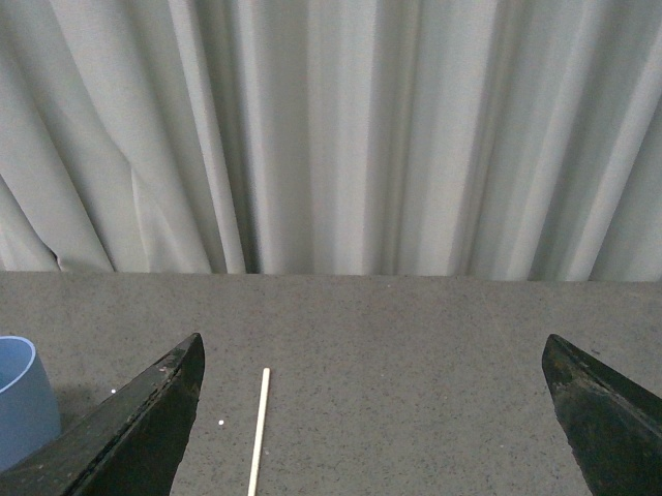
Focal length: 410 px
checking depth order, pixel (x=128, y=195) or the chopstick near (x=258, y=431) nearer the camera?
the chopstick near (x=258, y=431)
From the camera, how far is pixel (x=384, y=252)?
67.1 centimetres
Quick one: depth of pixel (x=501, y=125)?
57.5 centimetres
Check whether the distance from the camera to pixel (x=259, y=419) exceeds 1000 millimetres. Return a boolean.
false
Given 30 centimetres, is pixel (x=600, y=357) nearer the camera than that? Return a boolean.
false
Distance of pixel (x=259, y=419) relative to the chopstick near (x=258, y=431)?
1.5 centimetres
